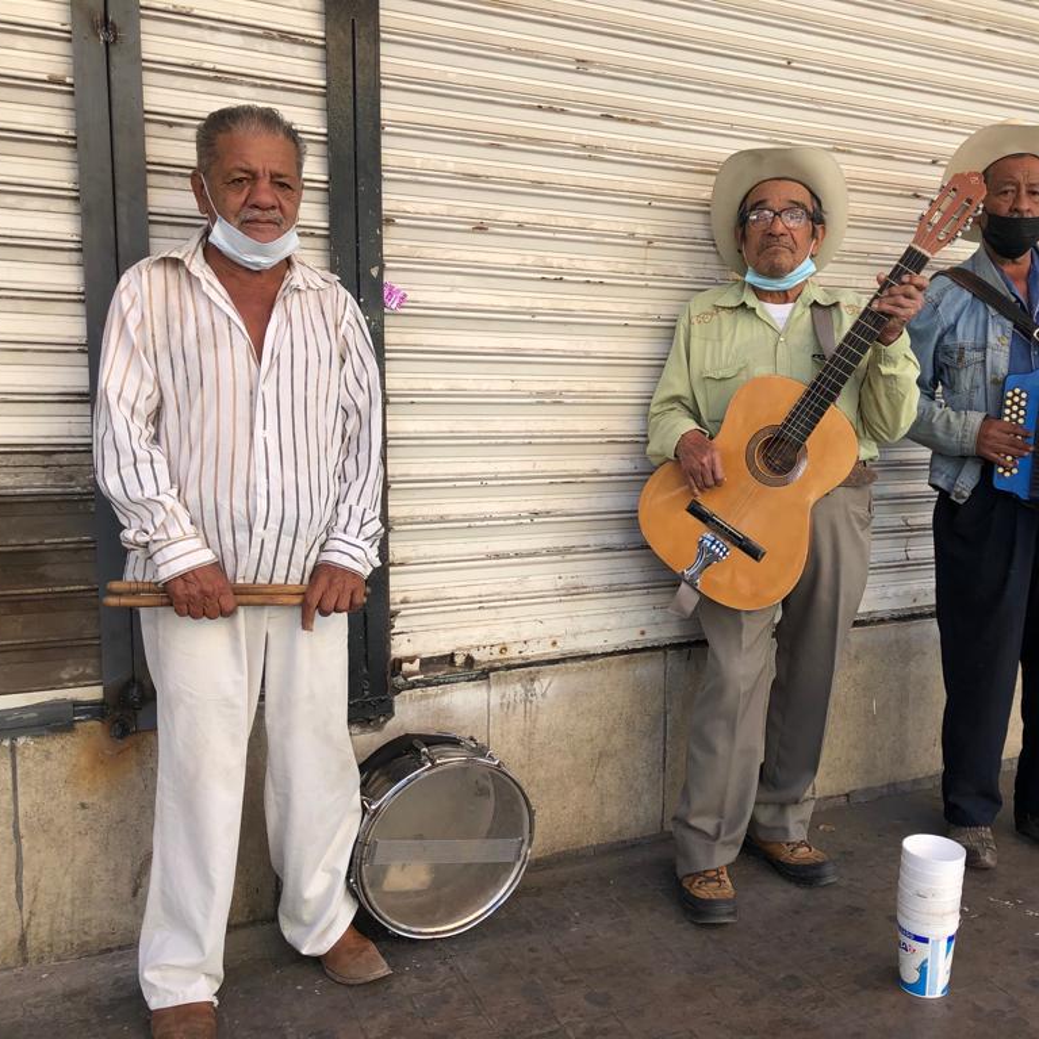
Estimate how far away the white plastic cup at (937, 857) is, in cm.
295.3
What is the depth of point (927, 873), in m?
2.912
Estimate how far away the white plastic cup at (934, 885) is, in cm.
294.1
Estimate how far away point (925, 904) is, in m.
2.977
